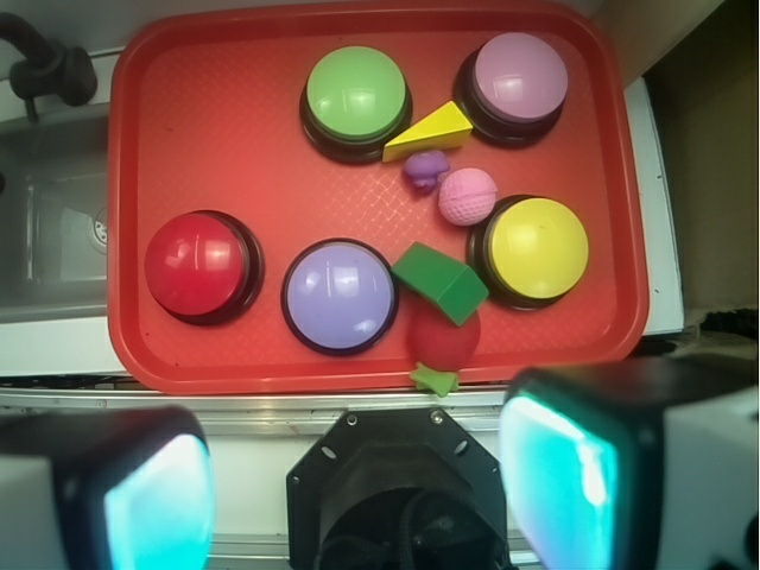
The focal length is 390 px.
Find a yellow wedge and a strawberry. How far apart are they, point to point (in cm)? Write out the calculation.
Yellow wedge: pixel (430, 132), depth ≈ 27.5 cm
Strawberry: pixel (445, 342), depth ≈ 25.9 cm
Gap across the image ≈ 14.7 cm
Depth gap = 27.5 - 25.9 = 1.6 cm
Straight-line distance = sqrt(gap across the image^2 + depth gap^2) = sqrt(14.7^2 + 1.6^2) = 14.8 cm
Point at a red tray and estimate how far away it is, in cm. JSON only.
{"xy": [179, 119], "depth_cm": 30.4}
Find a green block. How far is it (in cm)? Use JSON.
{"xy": [439, 282], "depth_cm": 24.1}
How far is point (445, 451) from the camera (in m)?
0.265
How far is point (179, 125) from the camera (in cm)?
30.4
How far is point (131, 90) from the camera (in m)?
0.301
